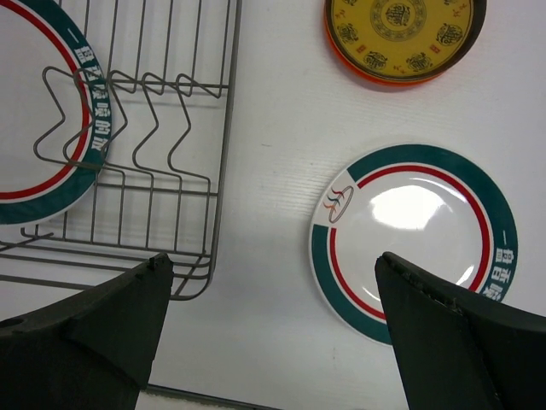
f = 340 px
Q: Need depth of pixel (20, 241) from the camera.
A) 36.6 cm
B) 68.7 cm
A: A
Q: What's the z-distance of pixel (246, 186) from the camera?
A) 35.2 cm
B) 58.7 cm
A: A
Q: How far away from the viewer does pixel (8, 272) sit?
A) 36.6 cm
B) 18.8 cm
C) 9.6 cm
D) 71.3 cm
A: A
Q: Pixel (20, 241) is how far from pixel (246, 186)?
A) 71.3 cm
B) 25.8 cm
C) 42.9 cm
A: B
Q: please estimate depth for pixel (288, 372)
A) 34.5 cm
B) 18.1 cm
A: A
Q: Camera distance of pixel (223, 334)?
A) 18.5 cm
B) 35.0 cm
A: B
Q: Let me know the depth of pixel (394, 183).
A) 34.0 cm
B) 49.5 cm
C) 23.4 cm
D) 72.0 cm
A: A
